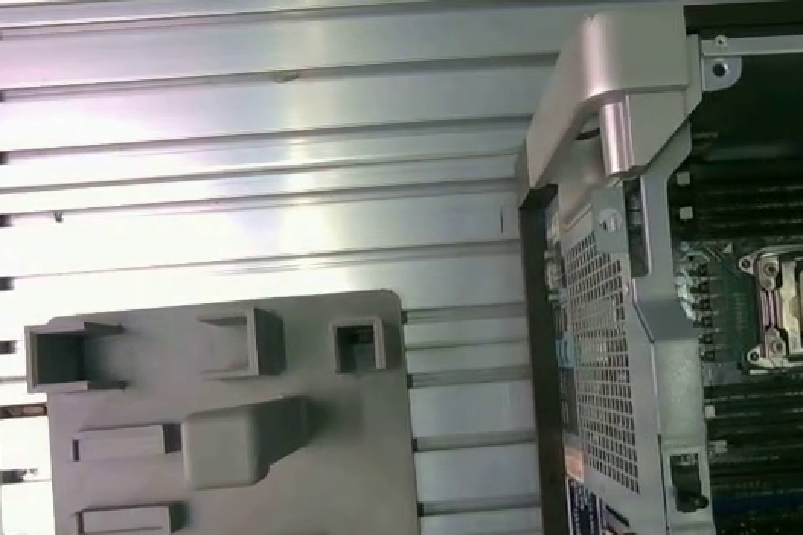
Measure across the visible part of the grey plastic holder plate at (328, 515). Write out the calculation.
Real span ≈ 21.6 cm
Edges: (53, 491), (411, 459)
Span in pixels = √((411 - 53)² + (491 - 459)²) = 359 px
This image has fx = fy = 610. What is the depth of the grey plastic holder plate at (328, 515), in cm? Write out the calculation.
Distance from the camera = focal length × real span / span in pixels = 610 × 21.6 / 359 = 36.7 cm
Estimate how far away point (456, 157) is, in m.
0.38
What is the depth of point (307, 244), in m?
0.38
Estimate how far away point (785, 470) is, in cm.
35.7
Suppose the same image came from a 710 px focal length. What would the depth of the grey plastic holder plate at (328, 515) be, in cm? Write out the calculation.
Distance from the camera = focal length × real span / span in pixels = 710 × 21.6 / 359 = 42.7 cm
